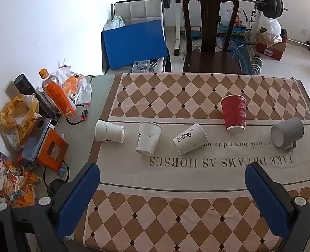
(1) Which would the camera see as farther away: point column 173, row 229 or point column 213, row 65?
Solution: point column 213, row 65
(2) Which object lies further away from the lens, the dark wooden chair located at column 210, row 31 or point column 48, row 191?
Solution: the dark wooden chair located at column 210, row 31
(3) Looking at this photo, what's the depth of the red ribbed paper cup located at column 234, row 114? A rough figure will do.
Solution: around 52 cm
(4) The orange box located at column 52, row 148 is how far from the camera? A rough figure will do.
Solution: around 52 cm
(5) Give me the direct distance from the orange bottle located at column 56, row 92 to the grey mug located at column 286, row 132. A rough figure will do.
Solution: around 78 cm
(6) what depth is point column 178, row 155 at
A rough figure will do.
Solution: around 54 cm
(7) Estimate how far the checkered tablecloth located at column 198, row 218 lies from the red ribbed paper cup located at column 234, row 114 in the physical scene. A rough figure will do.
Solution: around 33 cm
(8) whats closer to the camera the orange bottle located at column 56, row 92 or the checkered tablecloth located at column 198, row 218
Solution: the checkered tablecloth
